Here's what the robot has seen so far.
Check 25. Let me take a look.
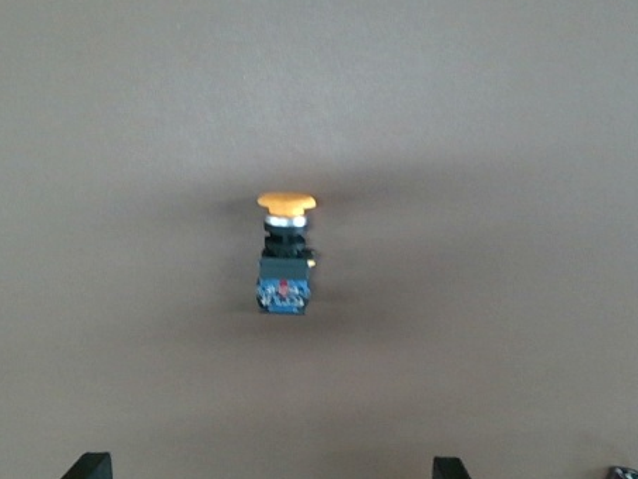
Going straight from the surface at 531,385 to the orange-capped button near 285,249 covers 8.7in.
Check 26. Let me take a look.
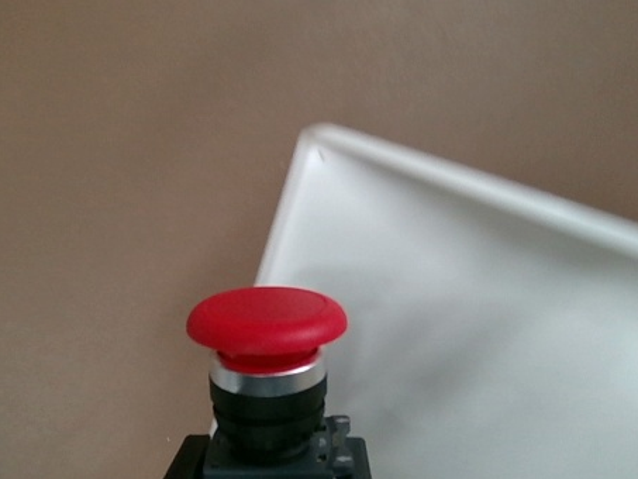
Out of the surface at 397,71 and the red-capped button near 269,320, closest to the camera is the red-capped button near 269,320.
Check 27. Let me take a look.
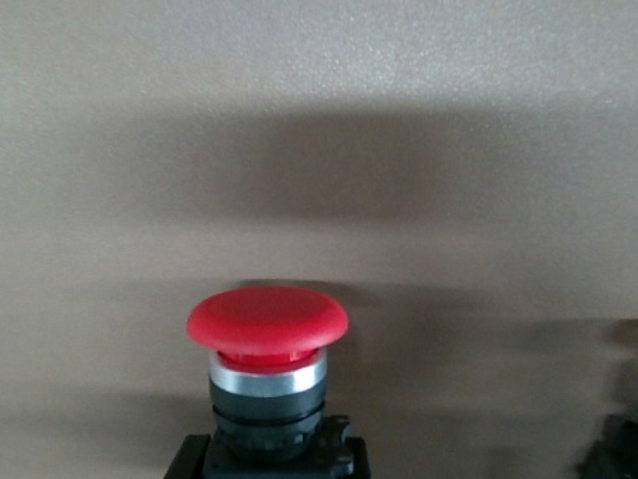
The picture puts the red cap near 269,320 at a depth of 5.0in.
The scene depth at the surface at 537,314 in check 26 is 7.7in.
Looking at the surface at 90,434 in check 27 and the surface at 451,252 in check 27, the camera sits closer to the surface at 451,252 in check 27.
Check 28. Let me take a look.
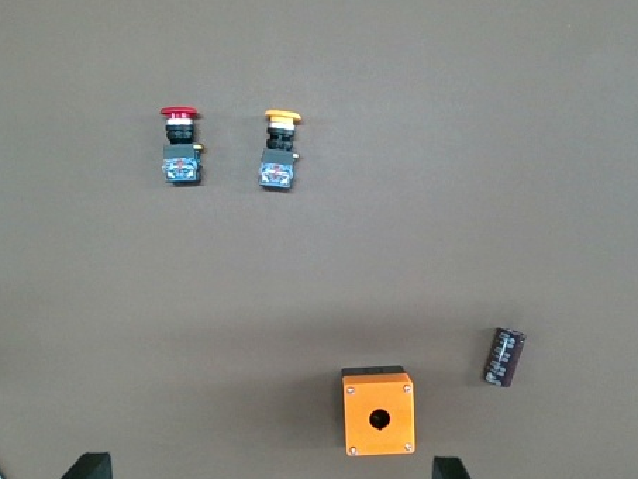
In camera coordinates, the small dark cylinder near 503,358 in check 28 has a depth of 23.5in.
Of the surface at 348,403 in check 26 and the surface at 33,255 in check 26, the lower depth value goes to the surface at 348,403 in check 26.
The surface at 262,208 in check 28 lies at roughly 24.1in from the camera.
